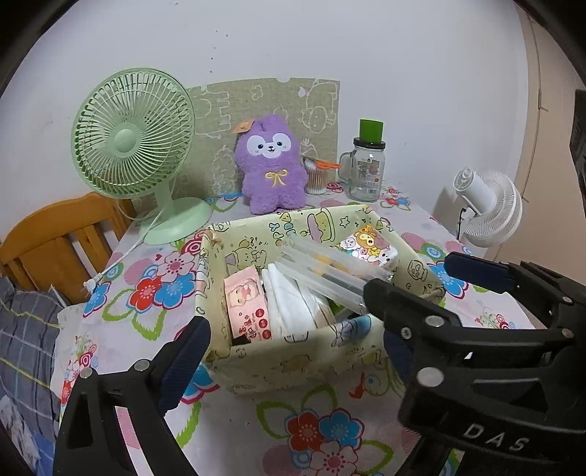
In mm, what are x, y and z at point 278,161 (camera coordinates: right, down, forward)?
(-33, -185, 415)

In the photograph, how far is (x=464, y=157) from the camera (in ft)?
2.055

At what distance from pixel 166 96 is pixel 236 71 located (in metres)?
0.240

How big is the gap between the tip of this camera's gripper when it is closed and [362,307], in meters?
0.063

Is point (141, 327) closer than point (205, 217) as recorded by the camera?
Yes

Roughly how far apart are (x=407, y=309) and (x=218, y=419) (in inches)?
7.55

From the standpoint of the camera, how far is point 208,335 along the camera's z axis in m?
0.108

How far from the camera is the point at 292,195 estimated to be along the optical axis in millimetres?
440

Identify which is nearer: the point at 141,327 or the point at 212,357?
the point at 212,357

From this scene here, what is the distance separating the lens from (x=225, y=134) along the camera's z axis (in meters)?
0.451

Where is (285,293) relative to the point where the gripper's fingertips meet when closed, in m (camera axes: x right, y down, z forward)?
(-0.008, -0.001, 0.067)

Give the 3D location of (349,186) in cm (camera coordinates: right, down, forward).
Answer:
(12.4, -16.0, 48.9)

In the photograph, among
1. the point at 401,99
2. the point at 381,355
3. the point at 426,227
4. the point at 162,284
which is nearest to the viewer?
the point at 381,355

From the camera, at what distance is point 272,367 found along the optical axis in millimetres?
134

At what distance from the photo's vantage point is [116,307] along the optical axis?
0.253m

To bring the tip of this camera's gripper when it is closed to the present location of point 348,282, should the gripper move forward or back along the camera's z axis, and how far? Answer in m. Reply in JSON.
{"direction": "forward", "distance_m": 0.051}

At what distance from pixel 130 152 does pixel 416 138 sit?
2.370ft

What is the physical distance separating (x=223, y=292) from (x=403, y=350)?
0.188 meters

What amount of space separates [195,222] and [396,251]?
1.217 feet

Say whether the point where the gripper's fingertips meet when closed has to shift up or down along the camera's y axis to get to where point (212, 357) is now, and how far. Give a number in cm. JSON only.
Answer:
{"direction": "down", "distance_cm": 2.5}

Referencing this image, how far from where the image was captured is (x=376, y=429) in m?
0.149

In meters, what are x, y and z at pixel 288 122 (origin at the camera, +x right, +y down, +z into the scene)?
(-0.017, -0.319, 0.469)

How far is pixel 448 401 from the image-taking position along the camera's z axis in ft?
0.124

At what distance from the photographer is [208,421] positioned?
6.17 inches

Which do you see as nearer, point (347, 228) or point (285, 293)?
point (285, 293)

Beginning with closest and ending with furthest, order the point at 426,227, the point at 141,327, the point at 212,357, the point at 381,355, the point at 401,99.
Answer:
the point at 212,357, the point at 381,355, the point at 141,327, the point at 426,227, the point at 401,99

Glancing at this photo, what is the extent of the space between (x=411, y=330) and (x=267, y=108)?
0.529m
